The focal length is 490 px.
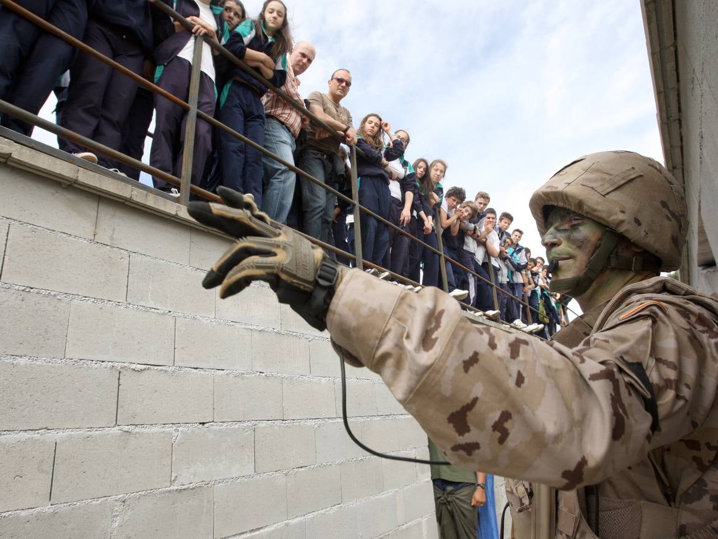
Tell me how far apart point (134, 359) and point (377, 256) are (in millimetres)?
2886

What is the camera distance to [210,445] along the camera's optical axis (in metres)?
2.28

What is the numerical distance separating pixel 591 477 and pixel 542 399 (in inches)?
5.4

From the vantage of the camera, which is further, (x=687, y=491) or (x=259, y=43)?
(x=259, y=43)

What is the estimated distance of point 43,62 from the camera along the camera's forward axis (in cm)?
219

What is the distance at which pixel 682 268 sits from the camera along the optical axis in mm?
6467

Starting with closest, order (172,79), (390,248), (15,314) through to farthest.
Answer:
(15,314) < (172,79) < (390,248)

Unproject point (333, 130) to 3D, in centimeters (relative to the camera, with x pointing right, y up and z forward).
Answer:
(-21, 115, 407)

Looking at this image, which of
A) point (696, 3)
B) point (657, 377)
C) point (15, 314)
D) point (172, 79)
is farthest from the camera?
point (172, 79)

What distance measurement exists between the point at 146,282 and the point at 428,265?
13.1 ft

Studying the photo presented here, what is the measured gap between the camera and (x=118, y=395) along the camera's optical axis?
197cm

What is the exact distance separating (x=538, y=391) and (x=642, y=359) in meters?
0.24

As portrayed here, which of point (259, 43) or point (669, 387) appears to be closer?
point (669, 387)

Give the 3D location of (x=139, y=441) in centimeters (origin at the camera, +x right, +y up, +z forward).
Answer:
(-90, -70, 200)

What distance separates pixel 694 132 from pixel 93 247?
3.26 m

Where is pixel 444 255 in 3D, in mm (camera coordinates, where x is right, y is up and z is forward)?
(987, 163, 5771)

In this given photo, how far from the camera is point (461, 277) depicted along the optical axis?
22.5 ft

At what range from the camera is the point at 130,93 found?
267cm

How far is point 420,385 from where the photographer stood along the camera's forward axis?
2.57ft

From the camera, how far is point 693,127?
2946 mm

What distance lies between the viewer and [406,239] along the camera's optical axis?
17.2 feet

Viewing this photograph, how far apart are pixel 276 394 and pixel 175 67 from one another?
197 centimetres

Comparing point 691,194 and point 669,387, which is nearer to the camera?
point 669,387
